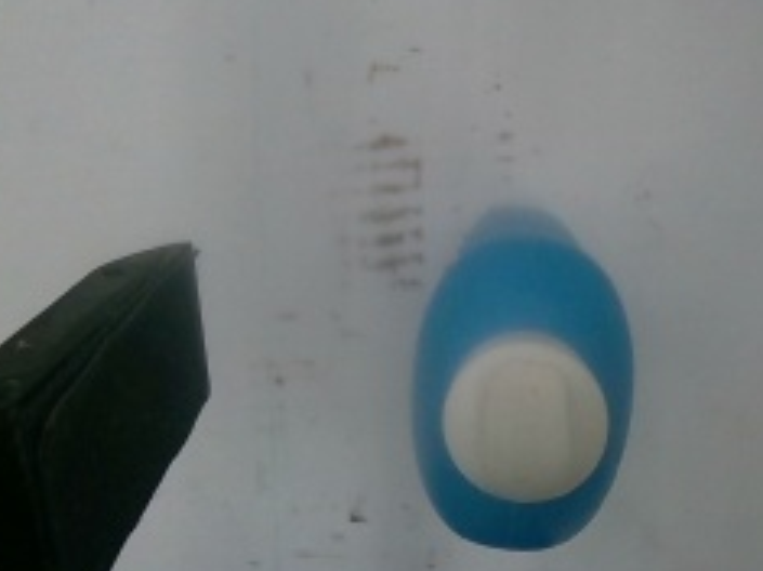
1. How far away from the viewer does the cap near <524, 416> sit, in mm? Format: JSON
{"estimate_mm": 131}
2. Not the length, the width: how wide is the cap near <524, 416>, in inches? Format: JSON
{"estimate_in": 1.3}
